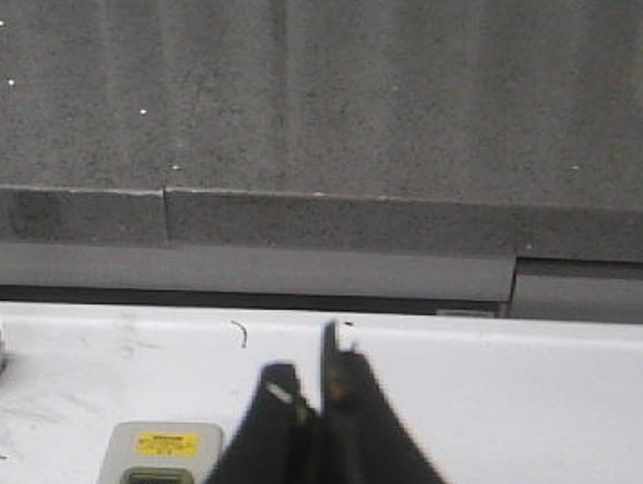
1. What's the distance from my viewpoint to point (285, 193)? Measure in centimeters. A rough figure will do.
~55 cm.
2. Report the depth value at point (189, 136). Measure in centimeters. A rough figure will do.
~60 cm.
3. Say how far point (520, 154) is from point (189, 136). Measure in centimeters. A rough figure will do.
~22 cm.
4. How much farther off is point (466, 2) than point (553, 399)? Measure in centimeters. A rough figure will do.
~31 cm.
